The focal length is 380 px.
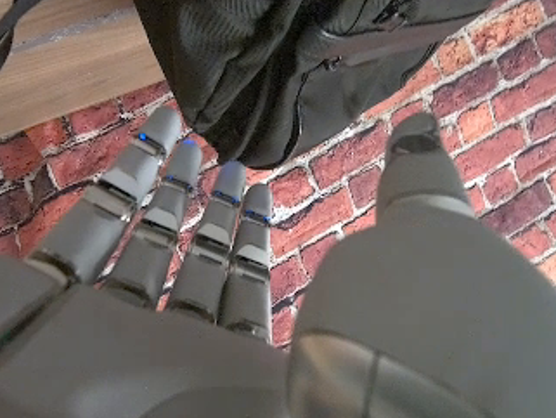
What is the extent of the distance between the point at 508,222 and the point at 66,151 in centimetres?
89.1

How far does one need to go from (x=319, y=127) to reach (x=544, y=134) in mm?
791

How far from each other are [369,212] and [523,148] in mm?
389

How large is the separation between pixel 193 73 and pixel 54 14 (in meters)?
0.199

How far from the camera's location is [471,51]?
873 millimetres

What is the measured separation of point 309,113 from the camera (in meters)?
0.309

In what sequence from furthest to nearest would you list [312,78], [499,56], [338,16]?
[499,56], [312,78], [338,16]

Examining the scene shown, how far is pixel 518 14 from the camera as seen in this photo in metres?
0.899

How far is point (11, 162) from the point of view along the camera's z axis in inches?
24.40

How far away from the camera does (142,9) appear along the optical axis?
0.278 meters

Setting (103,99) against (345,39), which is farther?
(103,99)

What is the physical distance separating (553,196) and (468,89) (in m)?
0.292

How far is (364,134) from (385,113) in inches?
2.42

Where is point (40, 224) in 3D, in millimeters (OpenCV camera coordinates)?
(-392, 24, 594)

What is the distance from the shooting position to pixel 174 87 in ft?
0.957

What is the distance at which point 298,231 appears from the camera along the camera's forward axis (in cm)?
74.6

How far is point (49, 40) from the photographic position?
0.391 m

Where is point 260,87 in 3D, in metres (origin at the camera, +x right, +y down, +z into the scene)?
(-0.014, -0.079, 0.276)

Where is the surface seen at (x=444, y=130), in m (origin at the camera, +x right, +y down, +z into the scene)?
(0.340, -0.149, 0.850)

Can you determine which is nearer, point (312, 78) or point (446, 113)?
point (312, 78)

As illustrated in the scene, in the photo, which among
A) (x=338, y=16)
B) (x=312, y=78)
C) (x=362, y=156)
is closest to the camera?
(x=338, y=16)

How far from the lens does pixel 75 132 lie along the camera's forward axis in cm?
60.7

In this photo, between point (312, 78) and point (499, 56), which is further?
point (499, 56)
